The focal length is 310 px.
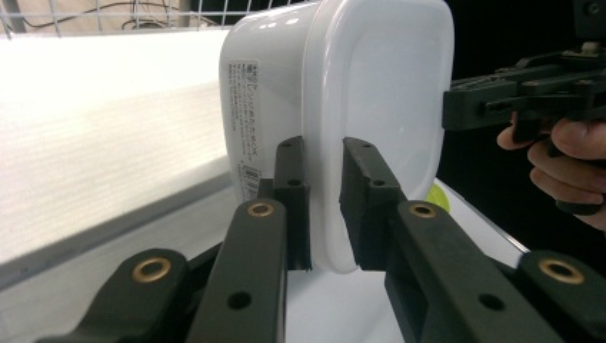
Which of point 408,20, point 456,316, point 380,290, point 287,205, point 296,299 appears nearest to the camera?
point 456,316

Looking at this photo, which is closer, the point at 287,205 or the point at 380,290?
the point at 287,205

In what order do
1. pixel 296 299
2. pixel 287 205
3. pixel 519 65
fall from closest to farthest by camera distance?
pixel 287 205 < pixel 519 65 < pixel 296 299

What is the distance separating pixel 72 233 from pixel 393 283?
0.12 m

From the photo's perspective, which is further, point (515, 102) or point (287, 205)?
point (515, 102)

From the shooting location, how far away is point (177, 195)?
0.15 meters

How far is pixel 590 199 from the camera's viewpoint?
205 millimetres

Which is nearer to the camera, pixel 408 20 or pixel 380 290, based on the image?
pixel 408 20

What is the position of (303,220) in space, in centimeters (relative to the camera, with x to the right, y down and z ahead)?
(0.0, 1.3, 8.5)

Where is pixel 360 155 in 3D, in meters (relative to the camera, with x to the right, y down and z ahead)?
(0.019, -0.005, 0.101)

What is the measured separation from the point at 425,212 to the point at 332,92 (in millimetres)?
53

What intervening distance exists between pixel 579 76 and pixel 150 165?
235 mm

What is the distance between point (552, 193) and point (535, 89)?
3.64 inches

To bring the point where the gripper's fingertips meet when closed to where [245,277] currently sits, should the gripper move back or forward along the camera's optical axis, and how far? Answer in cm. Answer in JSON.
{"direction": "back", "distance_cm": 5.6}

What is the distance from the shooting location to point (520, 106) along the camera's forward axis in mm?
174

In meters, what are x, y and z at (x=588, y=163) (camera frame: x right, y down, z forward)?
(0.183, -0.005, 0.198)

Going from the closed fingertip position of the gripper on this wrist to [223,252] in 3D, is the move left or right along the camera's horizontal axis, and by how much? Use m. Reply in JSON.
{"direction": "left", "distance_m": 0.026}

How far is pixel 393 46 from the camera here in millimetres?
144

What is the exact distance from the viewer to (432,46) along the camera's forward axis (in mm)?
163

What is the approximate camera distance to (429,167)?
0.19 metres

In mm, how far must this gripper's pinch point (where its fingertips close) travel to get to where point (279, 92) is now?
44

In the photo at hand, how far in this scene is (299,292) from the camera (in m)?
0.35

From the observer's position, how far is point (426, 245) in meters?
0.07

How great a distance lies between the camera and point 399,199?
8.2 cm

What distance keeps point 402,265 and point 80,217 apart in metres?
0.13

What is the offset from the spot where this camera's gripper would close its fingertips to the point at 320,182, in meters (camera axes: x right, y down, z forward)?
(-0.003, 0.002, 0.005)

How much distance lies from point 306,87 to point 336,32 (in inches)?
0.81
